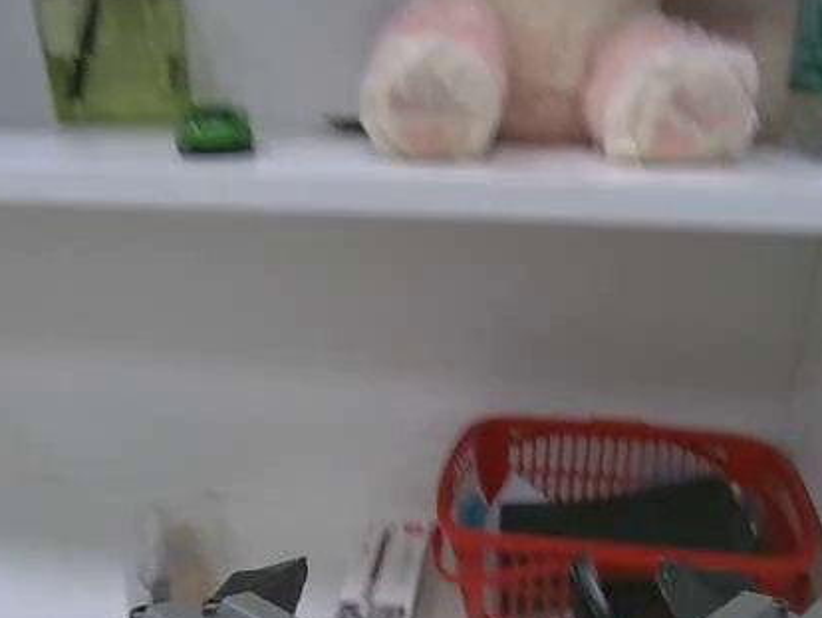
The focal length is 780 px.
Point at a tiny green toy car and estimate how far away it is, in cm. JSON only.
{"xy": [209, 128], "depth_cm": 39.1}
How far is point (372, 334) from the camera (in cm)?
64.0
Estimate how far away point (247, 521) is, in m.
0.702
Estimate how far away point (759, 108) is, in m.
0.424
